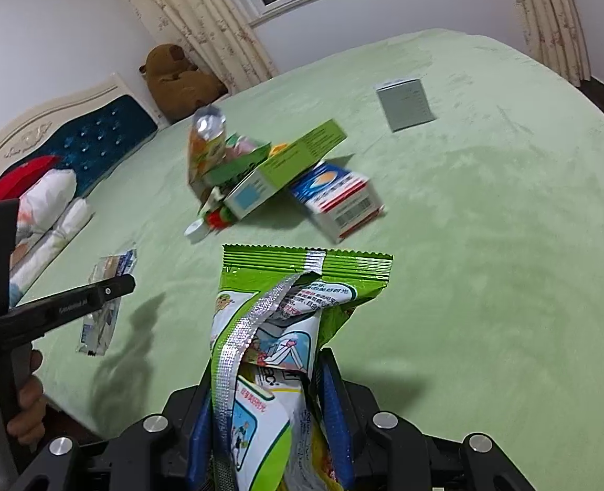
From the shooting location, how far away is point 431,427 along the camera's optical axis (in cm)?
12.8

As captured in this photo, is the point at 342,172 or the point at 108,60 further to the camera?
the point at 108,60

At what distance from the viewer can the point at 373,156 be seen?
369 millimetres

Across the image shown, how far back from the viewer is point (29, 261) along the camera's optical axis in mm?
829

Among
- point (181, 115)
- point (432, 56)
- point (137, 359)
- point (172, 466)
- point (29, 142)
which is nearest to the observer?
point (172, 466)

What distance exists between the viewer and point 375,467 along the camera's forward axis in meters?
0.06

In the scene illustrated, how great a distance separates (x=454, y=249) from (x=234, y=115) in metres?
1.08

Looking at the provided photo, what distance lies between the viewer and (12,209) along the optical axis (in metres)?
0.16

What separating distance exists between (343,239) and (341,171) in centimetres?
6.8

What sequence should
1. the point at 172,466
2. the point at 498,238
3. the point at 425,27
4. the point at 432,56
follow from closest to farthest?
the point at 172,466 → the point at 498,238 → the point at 432,56 → the point at 425,27

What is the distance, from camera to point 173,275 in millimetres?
353

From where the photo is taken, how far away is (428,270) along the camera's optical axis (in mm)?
202

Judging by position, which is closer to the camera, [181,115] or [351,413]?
[351,413]

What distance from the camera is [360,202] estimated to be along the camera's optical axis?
0.842 ft

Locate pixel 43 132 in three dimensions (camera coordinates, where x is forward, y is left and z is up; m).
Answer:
(1.352, 1.460, 0.722)

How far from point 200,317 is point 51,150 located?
1821 mm

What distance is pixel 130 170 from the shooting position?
1.39 m

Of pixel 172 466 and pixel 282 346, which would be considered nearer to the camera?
pixel 172 466

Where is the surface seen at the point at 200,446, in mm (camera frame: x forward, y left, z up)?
(67, 25, -50)

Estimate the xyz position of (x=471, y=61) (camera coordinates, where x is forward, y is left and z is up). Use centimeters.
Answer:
(55.7, -37.8, 41.3)

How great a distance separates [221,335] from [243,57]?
244.5 cm

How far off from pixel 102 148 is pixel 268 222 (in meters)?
1.84

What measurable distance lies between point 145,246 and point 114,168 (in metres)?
1.56
